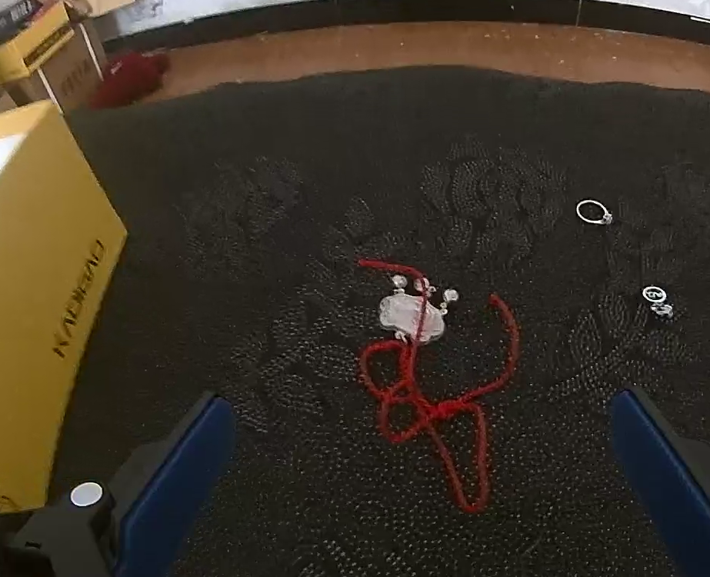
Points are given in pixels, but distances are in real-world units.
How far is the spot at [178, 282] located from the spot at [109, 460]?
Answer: 106 millimeters.
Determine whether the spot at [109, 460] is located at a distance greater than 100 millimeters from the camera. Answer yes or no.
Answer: Yes.
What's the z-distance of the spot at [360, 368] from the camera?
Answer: 213 millimeters.
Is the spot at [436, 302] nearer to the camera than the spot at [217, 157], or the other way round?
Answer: The spot at [436, 302].
